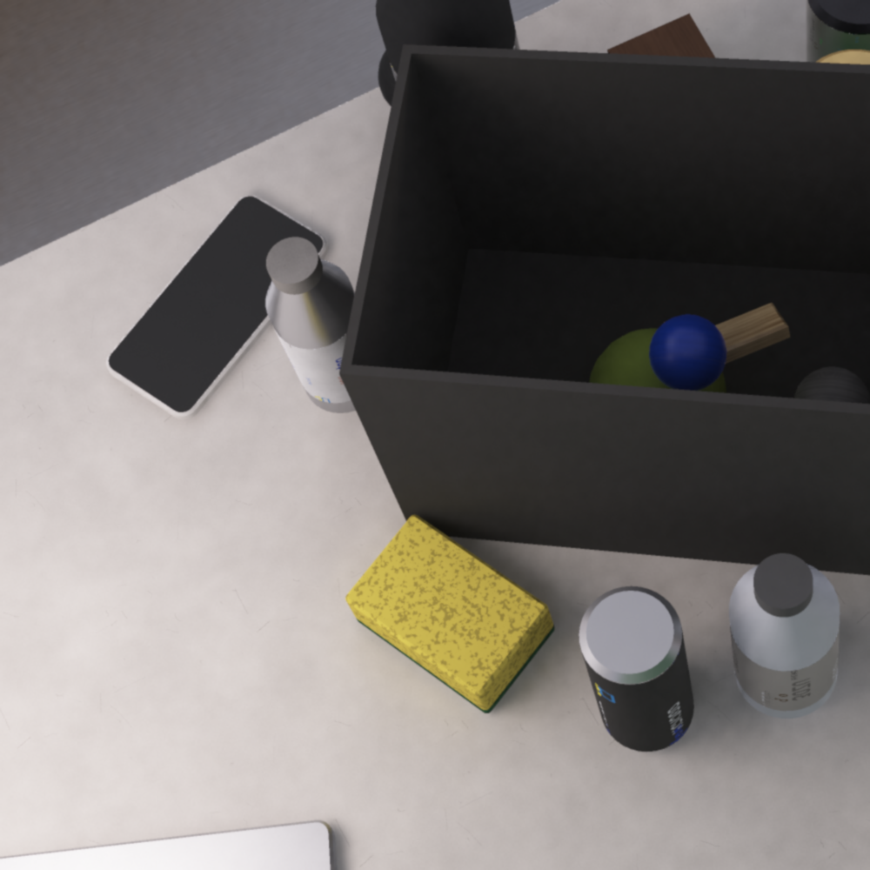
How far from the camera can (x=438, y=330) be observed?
50.45 inches

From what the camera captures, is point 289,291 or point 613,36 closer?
point 289,291

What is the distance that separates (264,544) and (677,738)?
0.916 feet

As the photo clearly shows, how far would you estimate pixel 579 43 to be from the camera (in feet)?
4.61

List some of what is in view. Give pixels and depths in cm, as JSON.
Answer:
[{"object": "bottle", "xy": [785, 637], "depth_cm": 109.6}, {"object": "can", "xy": [638, 667], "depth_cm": 108.3}]

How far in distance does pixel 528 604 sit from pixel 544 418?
0.16 m

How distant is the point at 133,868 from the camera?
3.967 ft

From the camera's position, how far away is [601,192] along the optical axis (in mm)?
1262

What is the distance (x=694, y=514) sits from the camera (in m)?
1.18

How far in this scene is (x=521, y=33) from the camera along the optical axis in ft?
4.65

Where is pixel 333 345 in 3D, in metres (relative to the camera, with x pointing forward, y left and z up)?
(1.243, 0.059, 0.052)

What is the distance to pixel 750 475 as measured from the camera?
111.9 cm

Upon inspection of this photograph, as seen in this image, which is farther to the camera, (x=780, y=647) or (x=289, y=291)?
(x=289, y=291)

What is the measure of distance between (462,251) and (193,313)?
17.7cm

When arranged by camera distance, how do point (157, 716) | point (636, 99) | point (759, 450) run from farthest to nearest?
point (157, 716) → point (636, 99) → point (759, 450)

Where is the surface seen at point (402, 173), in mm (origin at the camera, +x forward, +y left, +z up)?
(1159, 18, 142)

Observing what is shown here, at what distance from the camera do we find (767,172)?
1.21 m

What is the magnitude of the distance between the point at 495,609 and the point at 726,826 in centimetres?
17.6
